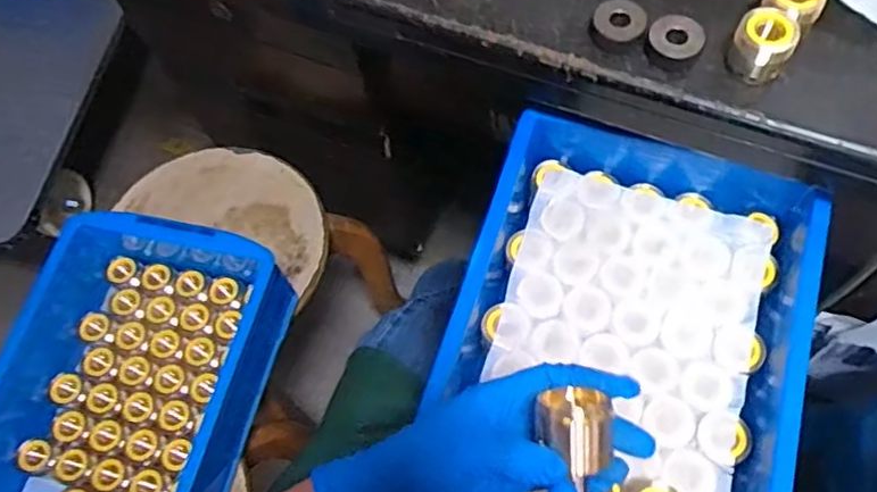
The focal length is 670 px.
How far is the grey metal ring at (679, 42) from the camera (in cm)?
50.5
